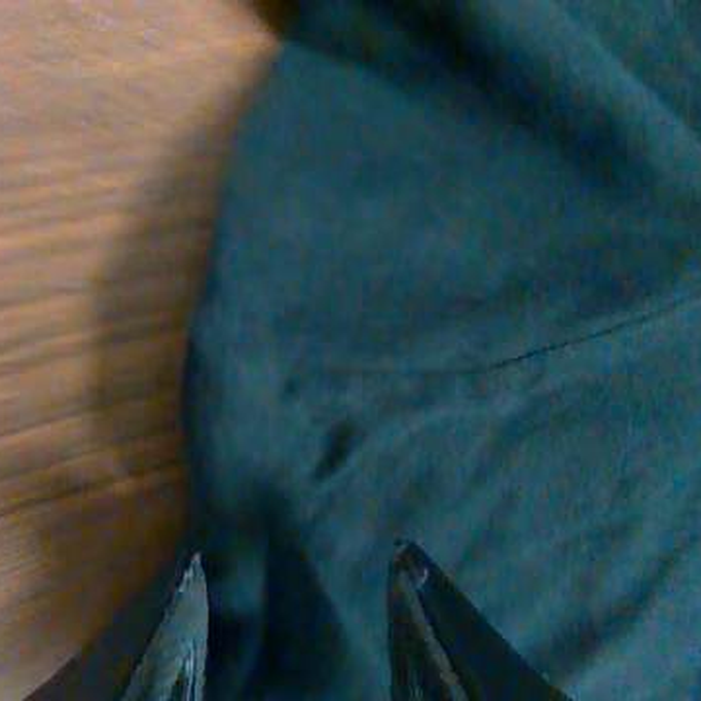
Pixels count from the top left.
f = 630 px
Lining my fingers up with the navy garment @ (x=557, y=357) takes a sideways move of 0.053 metres right.
For the fingertips to be even with the navy garment, the arm must advance 0.046 metres.
